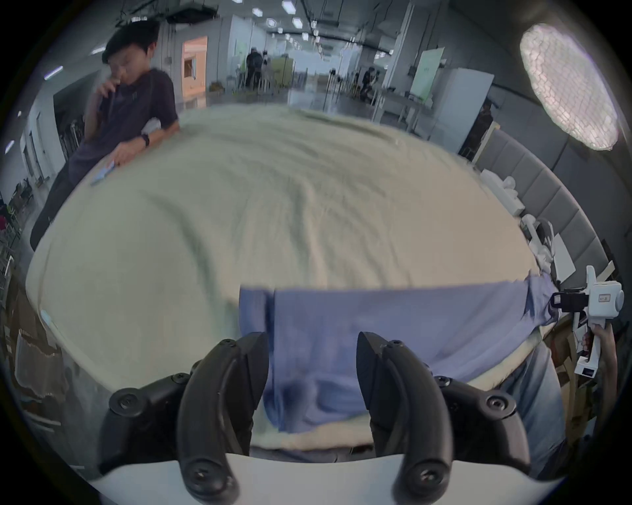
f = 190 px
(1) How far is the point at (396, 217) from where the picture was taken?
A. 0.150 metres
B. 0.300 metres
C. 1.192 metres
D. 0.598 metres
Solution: B.
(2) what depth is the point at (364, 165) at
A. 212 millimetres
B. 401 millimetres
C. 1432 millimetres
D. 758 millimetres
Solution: B.
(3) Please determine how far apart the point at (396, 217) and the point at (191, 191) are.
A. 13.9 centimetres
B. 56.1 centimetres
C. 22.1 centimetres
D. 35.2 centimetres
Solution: D.
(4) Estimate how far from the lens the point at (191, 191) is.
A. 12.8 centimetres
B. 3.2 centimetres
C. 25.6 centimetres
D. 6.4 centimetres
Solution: C.
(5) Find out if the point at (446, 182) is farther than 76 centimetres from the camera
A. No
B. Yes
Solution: A.
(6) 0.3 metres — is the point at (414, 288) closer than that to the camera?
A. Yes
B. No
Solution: A.
